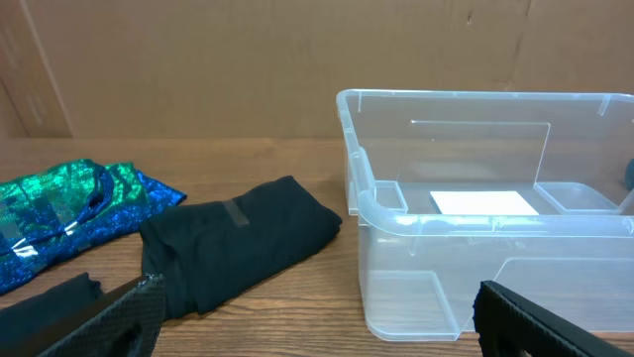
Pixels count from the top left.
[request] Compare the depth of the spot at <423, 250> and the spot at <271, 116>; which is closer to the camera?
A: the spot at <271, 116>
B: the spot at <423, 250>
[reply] B: the spot at <423, 250>
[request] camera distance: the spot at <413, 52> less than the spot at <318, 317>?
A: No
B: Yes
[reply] A: No
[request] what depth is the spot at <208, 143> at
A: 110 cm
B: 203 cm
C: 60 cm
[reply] C: 60 cm
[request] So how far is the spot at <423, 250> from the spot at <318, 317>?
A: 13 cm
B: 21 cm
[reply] A: 13 cm
